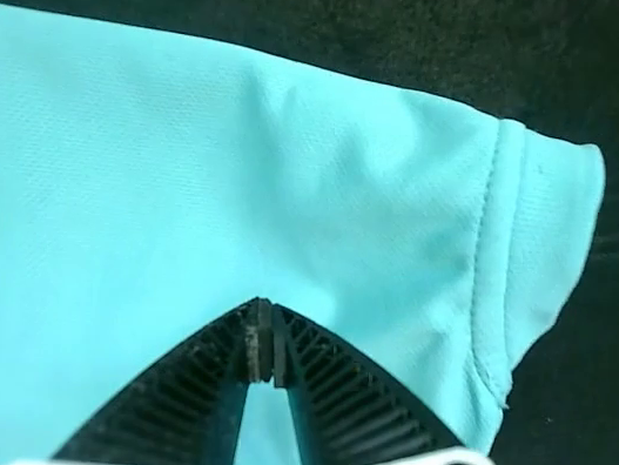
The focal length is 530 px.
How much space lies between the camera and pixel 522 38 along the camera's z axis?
0.169 m

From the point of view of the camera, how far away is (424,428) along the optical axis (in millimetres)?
89

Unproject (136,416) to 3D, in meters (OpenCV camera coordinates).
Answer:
(-0.029, 0.031, 0.089)

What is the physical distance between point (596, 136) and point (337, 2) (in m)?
0.094

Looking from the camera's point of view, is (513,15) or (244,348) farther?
(513,15)

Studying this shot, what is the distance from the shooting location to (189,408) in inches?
3.65

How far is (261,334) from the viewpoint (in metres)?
0.117

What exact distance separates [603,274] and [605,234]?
0.045 feet

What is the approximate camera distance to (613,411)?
0.193 meters

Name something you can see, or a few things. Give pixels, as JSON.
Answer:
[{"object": "shirt", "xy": [99, 174]}]

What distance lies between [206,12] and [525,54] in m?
0.100

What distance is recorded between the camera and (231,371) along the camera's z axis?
0.104 meters

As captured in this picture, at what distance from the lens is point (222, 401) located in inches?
3.79

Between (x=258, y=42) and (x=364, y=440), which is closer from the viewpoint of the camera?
(x=364, y=440)

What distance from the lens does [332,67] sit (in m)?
0.166

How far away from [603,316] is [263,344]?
0.425 ft

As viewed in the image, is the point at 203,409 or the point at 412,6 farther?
the point at 412,6

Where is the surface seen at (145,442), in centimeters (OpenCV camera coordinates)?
(-2.6, 3.3, 8.4)
